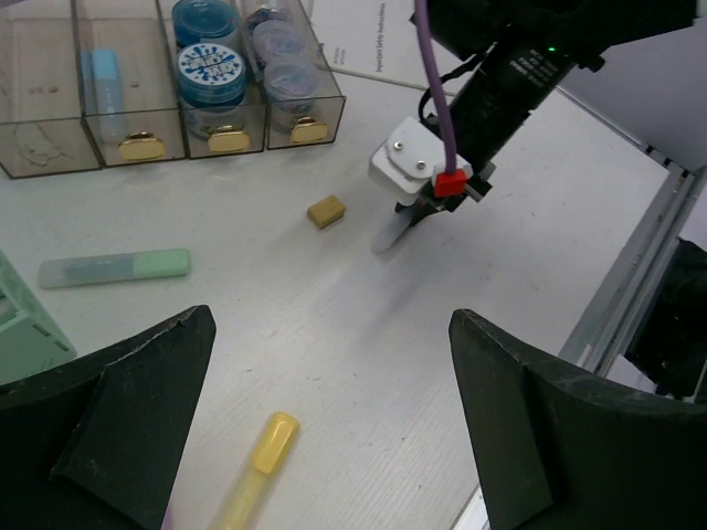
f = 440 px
Sweeping your gaze up the frame from its lower edge, which would you notice first, the green highlighter near 111,267 or the yellow highlighter near 256,451?
the yellow highlighter

Would a person facing the camera see the yellow highlighter near 256,451 to the right of the green highlighter near 111,267?
no

Which way, right or left, should the view swing so the shot moves off the green highlighter near 111,267 and onto the yellow highlighter near 256,451?
right

Scanning this photo from top to bottom, which of the yellow highlighter near 256,451 or the green highlighter near 111,267 do you reach last?
the yellow highlighter

